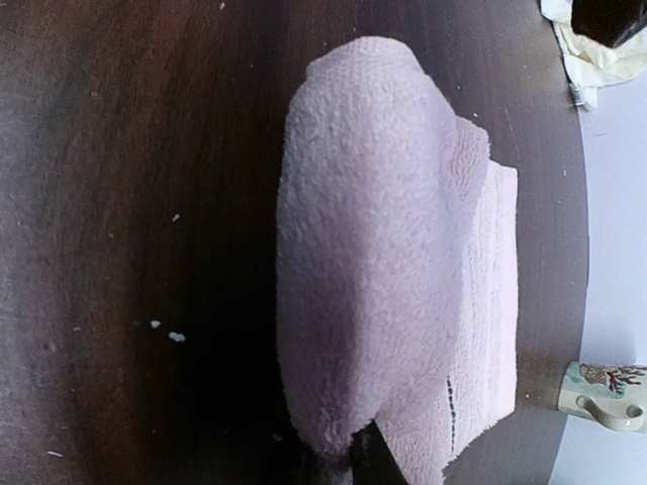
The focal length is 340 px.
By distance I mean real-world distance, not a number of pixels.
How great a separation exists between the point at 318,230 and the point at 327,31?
0.093 m

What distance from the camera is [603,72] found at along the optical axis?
1.247ft

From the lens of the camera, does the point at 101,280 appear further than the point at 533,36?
No

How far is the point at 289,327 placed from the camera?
72 millimetres

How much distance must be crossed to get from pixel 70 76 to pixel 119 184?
3.3 cm

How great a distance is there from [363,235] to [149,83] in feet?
0.232

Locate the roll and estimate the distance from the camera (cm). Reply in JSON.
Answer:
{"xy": [364, 253], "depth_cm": 6.2}

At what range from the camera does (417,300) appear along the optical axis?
0.068 meters

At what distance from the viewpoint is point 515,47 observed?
0.250m

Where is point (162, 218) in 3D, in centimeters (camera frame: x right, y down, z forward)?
(-4.3, -0.6, 8.2)

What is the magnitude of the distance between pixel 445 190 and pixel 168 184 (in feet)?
0.228

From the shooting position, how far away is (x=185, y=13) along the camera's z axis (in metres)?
0.082

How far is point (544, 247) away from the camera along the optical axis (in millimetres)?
267

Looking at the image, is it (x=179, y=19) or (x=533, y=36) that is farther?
(x=533, y=36)

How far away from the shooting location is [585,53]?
0.384 meters

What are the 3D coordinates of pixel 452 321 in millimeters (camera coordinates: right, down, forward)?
(30, 20, 79)

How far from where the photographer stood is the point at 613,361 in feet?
1.282

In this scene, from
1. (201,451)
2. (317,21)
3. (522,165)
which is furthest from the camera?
(522,165)
